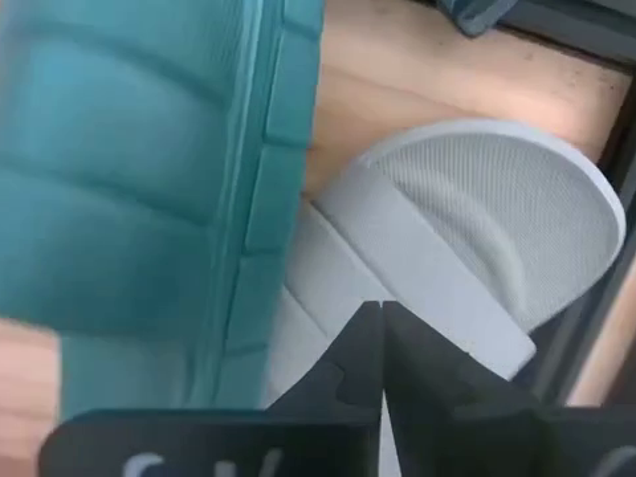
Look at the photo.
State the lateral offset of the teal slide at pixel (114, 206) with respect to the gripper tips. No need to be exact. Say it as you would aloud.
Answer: left by five centimetres
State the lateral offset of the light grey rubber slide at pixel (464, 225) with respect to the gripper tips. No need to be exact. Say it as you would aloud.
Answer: right by four centimetres
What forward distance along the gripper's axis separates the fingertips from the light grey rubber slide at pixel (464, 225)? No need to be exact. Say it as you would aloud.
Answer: six centimetres
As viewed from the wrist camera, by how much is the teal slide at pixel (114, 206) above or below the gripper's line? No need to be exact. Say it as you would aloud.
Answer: up by three centimetres
